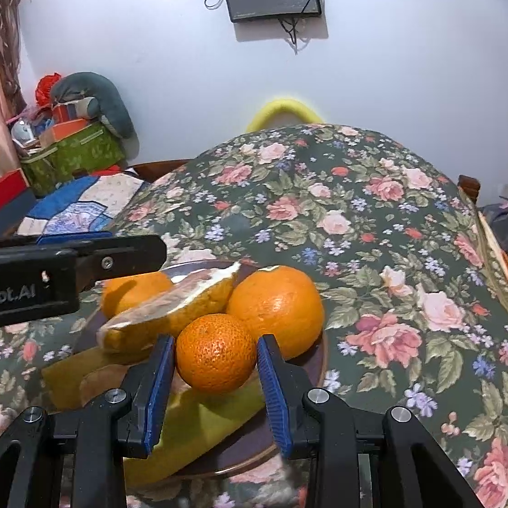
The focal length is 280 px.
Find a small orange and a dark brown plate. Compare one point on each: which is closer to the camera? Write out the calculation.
Small orange: pixel (215, 350), depth ≈ 10.8 cm
Dark brown plate: pixel (250, 444), depth ≈ 13.6 cm
Compare the depths: 10.8 < 13.6
Closer: small orange
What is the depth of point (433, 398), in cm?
13.6
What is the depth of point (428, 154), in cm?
95.5
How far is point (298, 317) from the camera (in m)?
0.159
